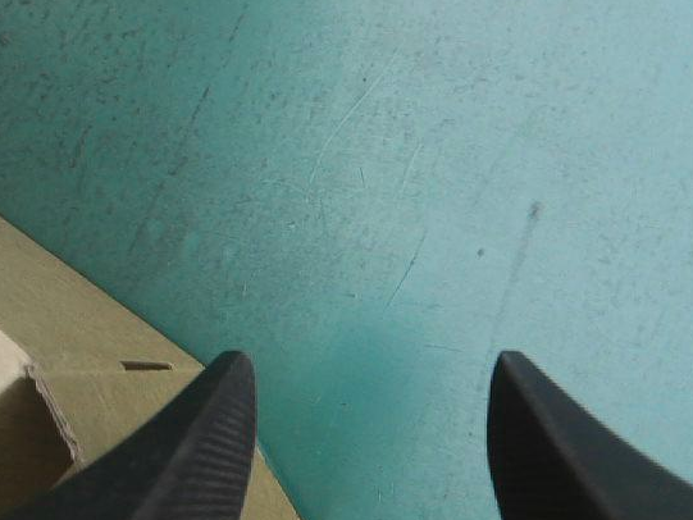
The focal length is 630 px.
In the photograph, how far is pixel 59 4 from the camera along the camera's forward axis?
1.180 ft

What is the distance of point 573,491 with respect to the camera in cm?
8.0

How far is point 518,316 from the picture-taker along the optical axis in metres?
0.335

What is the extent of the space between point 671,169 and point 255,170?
0.226m

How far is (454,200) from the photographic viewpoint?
1.121 feet

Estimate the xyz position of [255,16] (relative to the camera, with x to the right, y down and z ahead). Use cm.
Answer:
(-5.2, -13.9, 35.6)

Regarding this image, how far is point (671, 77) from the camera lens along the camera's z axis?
34.5cm

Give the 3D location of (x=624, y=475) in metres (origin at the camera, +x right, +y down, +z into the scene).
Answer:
(0.034, 0.026, 0.079)

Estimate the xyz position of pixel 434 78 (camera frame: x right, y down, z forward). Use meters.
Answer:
(0.049, -0.101, 0.349)

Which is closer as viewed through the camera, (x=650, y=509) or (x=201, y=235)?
(x=650, y=509)

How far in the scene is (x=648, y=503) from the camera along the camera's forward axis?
72mm

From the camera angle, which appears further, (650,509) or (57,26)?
(57,26)

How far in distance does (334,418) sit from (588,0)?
0.885 feet

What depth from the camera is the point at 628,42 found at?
1.142 feet

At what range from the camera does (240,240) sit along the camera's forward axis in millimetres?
343

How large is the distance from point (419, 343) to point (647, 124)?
0.569 ft

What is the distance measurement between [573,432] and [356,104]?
283 millimetres

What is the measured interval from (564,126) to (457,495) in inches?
8.00

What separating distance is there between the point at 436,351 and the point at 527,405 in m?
0.239

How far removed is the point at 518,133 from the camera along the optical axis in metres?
0.344

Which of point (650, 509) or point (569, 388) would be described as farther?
point (569, 388)
